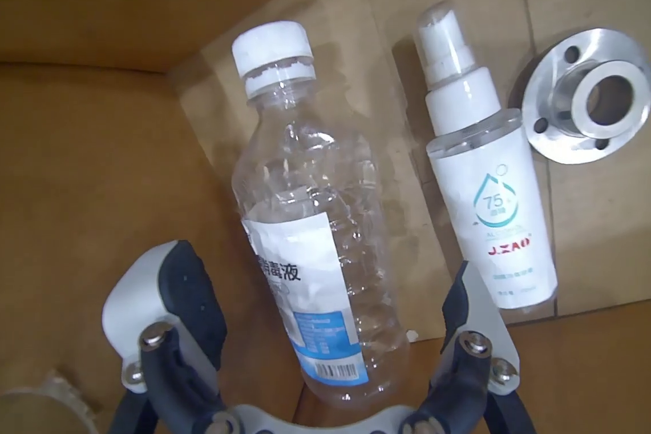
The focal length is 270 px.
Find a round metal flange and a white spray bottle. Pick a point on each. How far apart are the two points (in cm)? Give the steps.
Round metal flange: at (565, 100), depth ~ 10.8 cm
White spray bottle: at (479, 153), depth ~ 11.1 cm
Difference in the image plane ~ 4.5 cm
Depth difference = 11.1 - 10.8 = 0.3 cm
Straight-line distance = sqrt(difference in the image plane**2 + depth difference**2) = sqrt(4.5**2 + 0.3**2) = 4.5 cm
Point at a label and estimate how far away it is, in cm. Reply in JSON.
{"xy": [489, 188], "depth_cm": 11.5}
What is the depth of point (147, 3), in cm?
8.8
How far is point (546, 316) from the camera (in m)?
0.168
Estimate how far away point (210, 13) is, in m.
0.111
